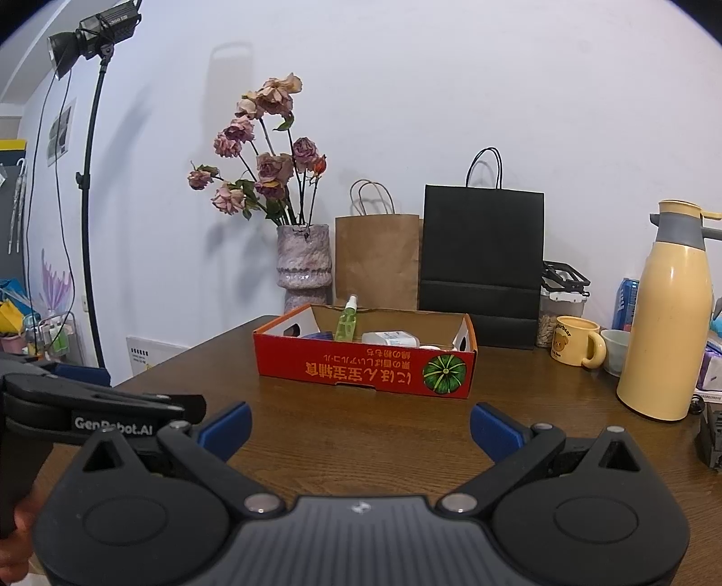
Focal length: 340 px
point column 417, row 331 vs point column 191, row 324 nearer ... point column 417, row 331
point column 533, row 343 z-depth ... 25 inches
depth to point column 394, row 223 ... 29 inches
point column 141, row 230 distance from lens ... 40 inches
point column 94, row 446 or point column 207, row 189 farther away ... point column 207, row 189
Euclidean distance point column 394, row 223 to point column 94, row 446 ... 29 inches
